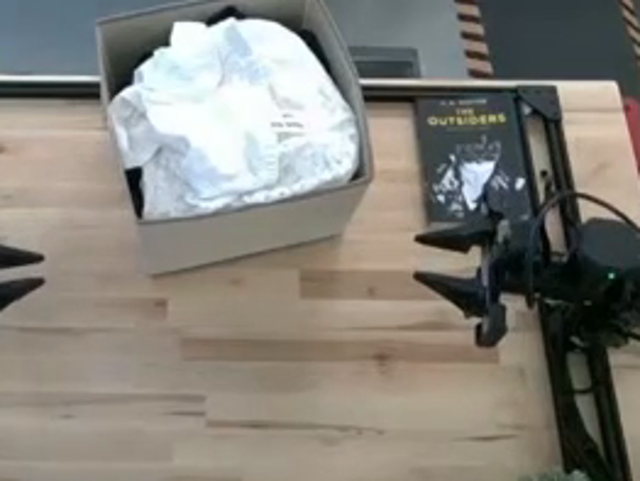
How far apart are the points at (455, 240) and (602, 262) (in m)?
0.165
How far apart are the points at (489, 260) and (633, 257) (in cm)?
15.1
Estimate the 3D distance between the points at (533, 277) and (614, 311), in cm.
15.5
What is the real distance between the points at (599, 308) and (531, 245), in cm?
17.1
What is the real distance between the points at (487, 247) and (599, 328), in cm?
16.5
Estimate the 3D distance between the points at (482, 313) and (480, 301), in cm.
2.9
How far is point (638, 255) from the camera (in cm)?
79.0
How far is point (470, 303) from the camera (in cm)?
87.8
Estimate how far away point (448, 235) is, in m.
0.899
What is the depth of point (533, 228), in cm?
82.2
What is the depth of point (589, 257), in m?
0.803
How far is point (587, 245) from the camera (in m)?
0.803
